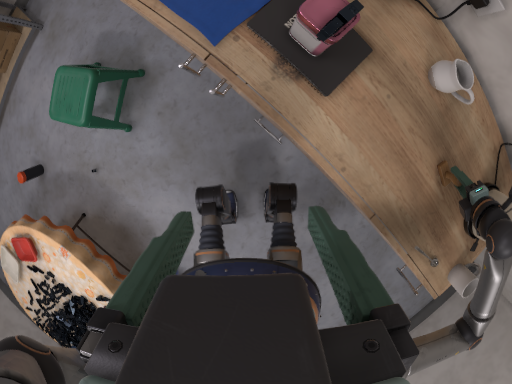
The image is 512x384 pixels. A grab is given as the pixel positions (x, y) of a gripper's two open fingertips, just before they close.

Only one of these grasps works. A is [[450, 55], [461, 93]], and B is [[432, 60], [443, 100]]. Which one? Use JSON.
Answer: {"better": "A", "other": "misses"}

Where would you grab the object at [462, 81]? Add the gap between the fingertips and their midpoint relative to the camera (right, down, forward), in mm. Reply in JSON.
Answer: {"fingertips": [[450, 55], [457, 95]], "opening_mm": 86, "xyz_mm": [413, -243, 344]}

